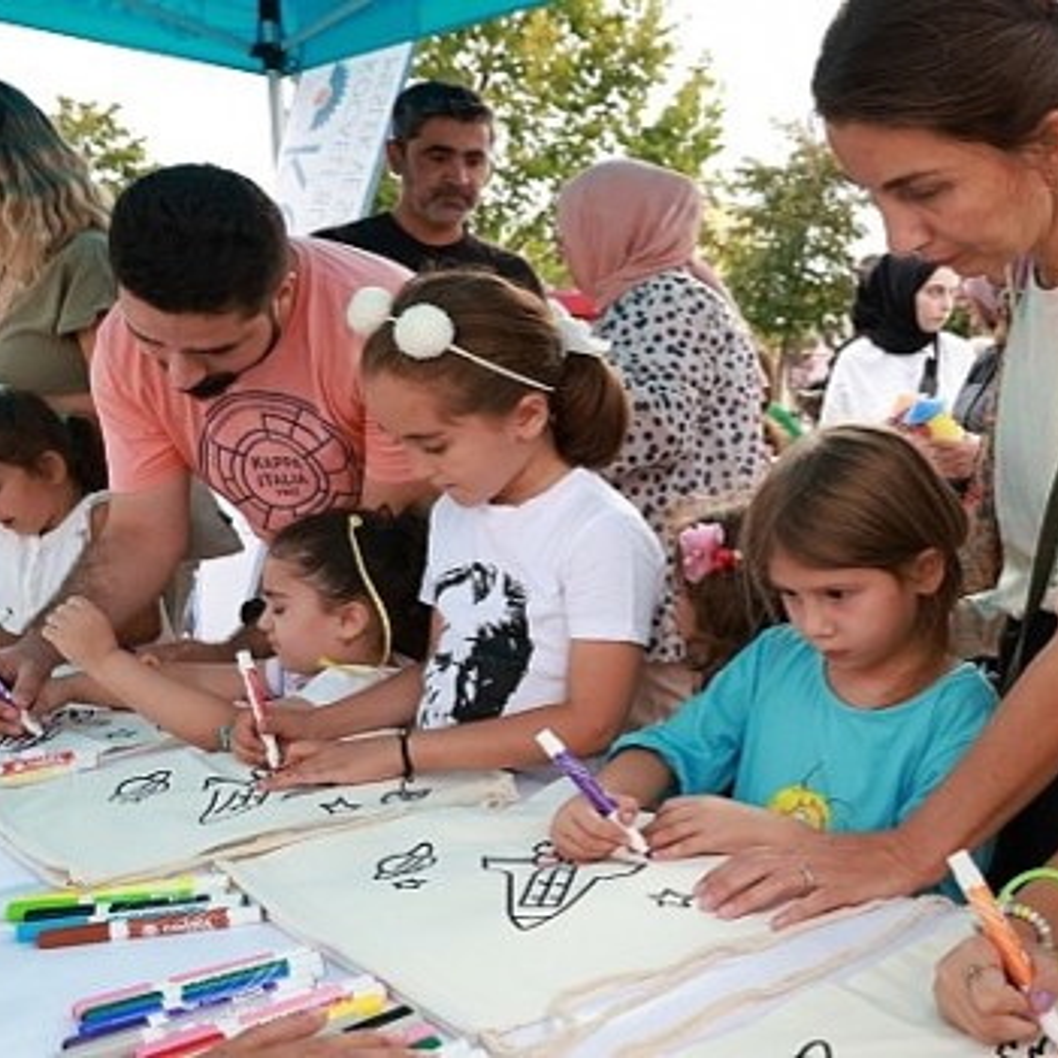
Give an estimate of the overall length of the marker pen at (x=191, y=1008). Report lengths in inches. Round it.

6 in.

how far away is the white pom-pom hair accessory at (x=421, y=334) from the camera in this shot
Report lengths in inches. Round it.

55 in.

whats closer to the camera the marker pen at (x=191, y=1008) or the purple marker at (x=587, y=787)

The marker pen.

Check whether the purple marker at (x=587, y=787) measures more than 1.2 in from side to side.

No.

